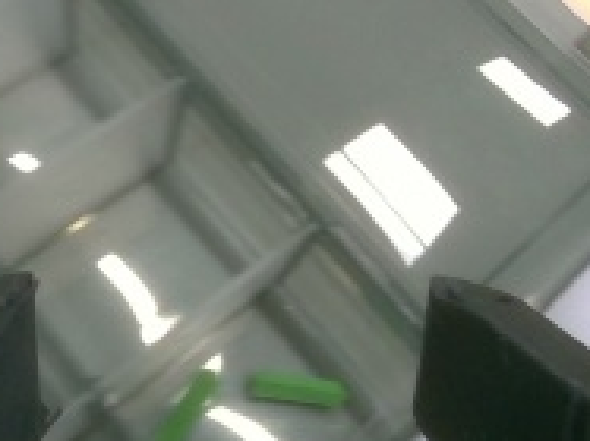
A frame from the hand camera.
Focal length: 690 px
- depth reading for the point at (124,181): 18.7 centimetres.
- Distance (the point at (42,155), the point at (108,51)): 4.0 centimetres.
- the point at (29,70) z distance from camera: 19.9 centimetres.
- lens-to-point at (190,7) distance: 22.4 centimetres.
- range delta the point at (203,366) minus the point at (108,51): -2.9 centimetres.
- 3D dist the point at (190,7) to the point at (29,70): 5.7 centimetres.
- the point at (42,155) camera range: 19.3 centimetres.
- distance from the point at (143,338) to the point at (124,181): 4.4 centimetres.
